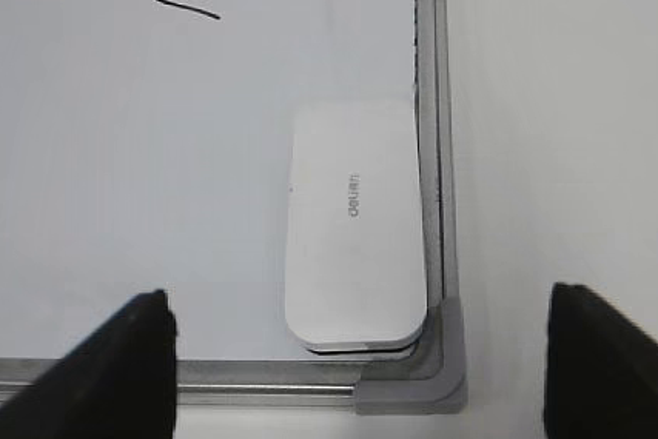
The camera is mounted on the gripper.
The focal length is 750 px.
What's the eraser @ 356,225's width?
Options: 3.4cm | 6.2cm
6.2cm
